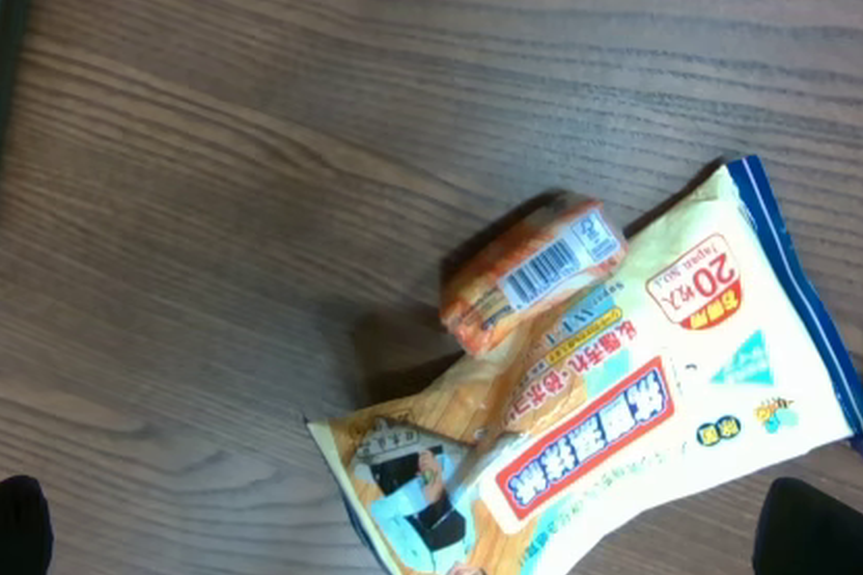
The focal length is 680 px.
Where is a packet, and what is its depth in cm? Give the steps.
Pixel: (666, 380)
Opposite edges: (354, 527), (811, 291)
Span in the image = √((811 − 354)² + (527 − 291)²) = 514 px
Physical span ≈ 22.0 cm
Depth = focal length × physical span ÷ span in the image = 680 × 22.0 ÷ 514 = 29.1 cm
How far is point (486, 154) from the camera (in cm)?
29.8
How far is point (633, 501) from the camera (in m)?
0.314
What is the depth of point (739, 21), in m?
0.281
